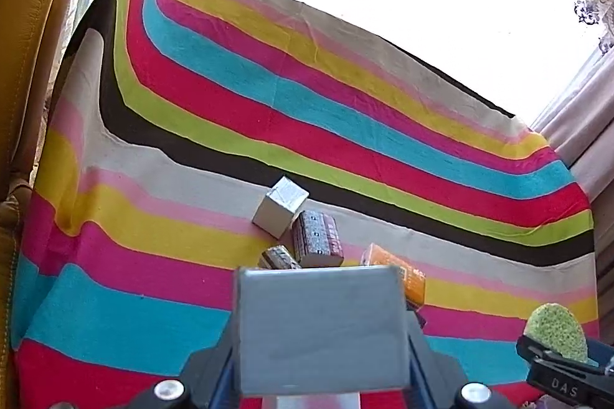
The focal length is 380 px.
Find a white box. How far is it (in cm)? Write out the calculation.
Position in the image: (282, 203)
Opposite edges: (264, 229), (295, 183)
Apparent size = √((295 − 264)² + (229 − 183)²) = 55 px
Physical size ≈ 5.5 cm
Depth = focal length × physical size / apparent size = 380 × 5.5 / 55 = 38.0 cm
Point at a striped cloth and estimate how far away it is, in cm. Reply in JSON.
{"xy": [199, 88], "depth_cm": 45.6}
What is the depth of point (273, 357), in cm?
9.2
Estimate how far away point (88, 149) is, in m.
0.291
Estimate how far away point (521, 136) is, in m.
0.775
